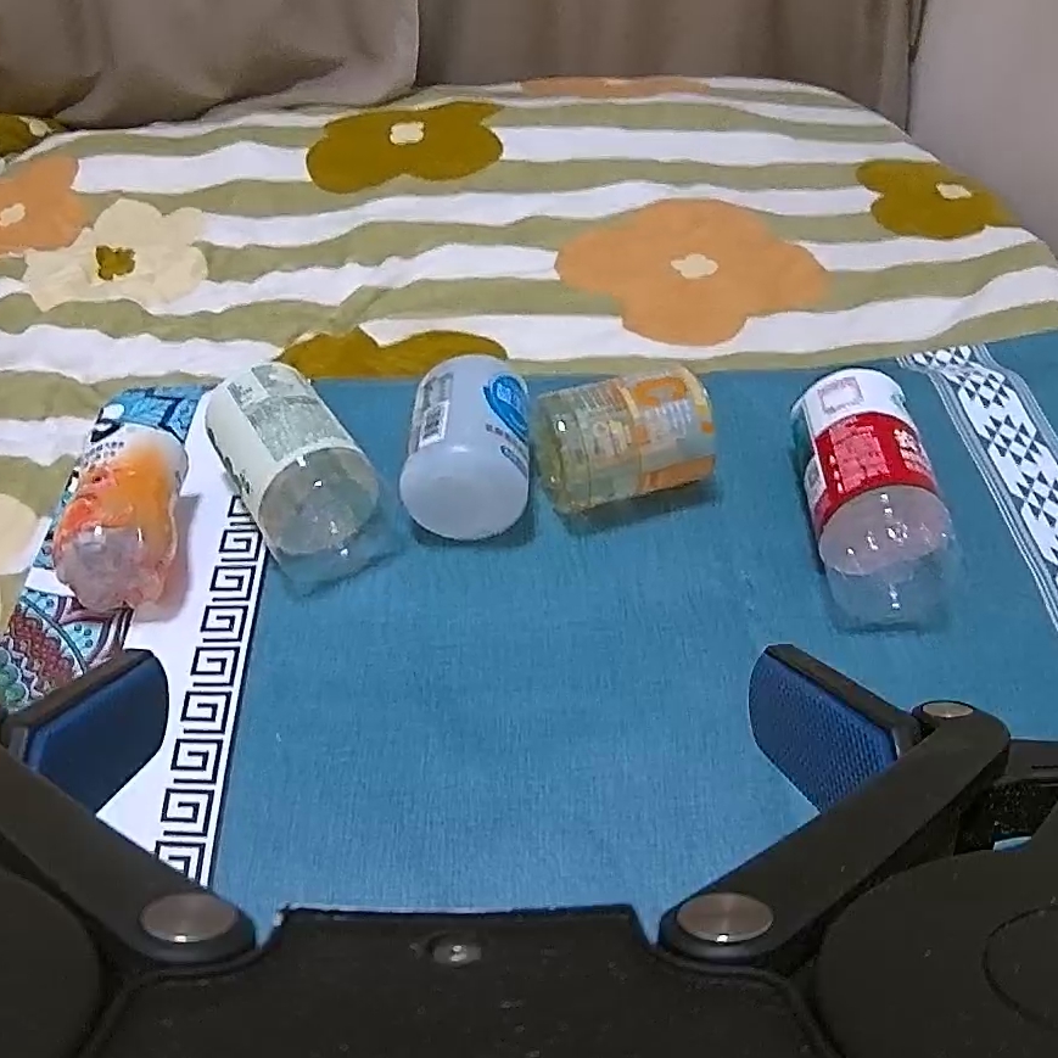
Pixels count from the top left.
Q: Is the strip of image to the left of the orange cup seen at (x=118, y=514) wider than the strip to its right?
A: No
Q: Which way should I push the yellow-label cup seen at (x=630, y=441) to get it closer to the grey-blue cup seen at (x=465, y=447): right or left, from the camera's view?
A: Left
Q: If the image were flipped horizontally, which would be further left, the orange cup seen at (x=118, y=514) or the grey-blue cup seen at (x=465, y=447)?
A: The grey-blue cup
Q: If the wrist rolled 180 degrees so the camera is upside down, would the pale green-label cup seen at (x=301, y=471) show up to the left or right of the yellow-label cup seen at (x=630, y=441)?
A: Right
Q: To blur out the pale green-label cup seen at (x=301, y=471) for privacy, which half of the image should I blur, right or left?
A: Left
